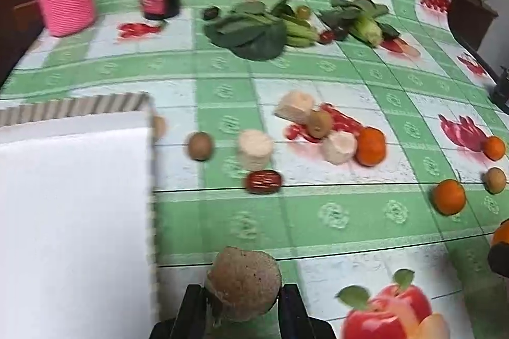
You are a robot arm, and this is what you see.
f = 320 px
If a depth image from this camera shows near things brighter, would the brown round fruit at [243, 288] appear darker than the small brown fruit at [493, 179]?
no
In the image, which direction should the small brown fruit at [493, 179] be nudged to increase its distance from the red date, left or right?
right
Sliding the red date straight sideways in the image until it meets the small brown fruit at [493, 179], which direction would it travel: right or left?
right
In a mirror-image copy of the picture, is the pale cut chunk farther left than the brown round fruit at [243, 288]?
yes
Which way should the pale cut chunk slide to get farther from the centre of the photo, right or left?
right
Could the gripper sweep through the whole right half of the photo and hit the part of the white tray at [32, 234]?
no
